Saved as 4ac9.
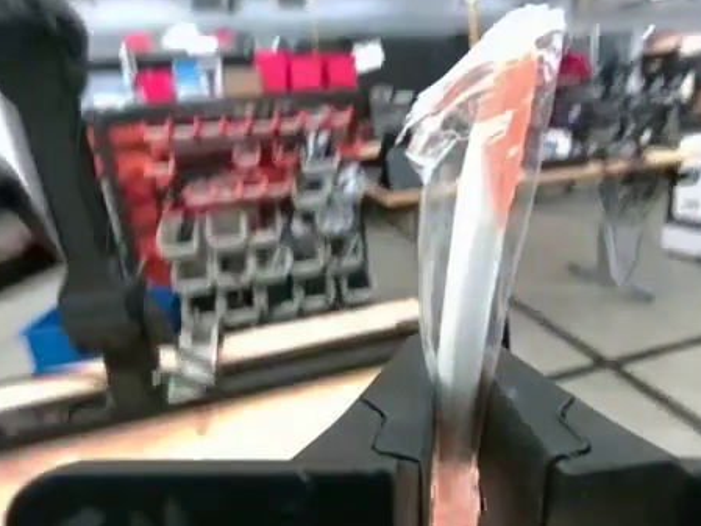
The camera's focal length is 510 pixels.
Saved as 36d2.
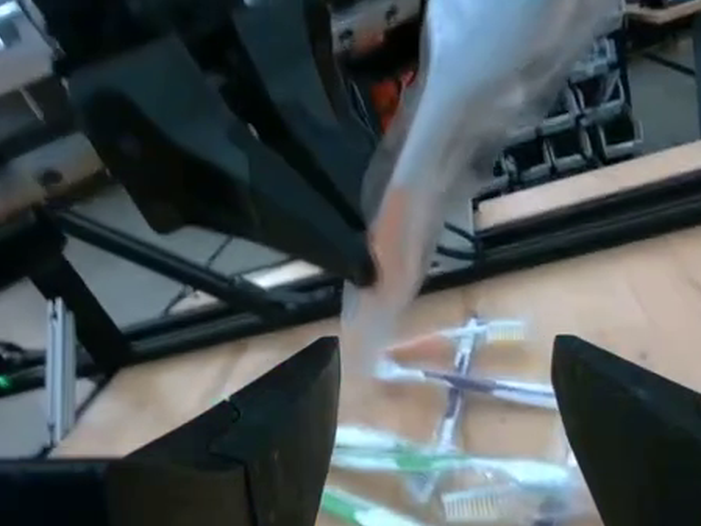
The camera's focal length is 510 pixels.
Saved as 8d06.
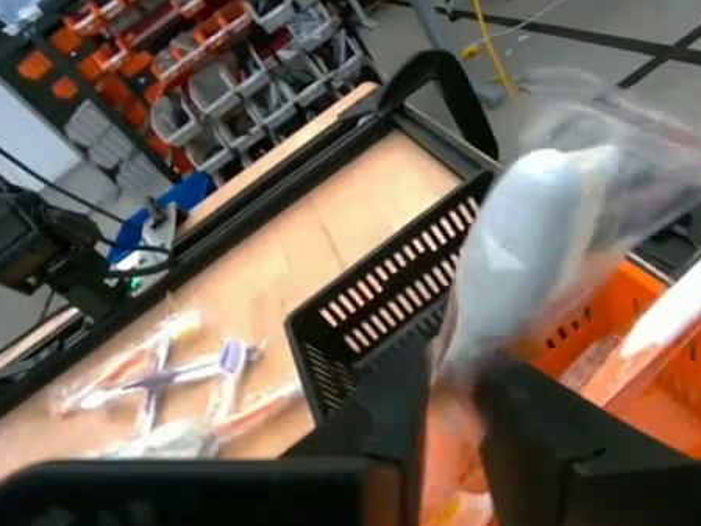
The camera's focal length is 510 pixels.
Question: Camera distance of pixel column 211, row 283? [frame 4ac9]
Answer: Maybe 2.20 m.

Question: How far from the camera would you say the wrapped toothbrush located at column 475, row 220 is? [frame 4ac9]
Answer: Depth: 0.07 m.

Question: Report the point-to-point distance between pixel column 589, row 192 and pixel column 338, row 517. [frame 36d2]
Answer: approx 0.41 m

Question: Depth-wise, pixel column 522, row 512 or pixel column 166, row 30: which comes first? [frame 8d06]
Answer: Pixel column 522, row 512.

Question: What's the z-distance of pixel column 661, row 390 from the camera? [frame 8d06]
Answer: It's roughly 0.20 m from the lens.

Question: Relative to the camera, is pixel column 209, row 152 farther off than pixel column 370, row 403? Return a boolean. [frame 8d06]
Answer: true

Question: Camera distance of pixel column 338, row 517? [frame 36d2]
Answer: Approximately 0.31 m.

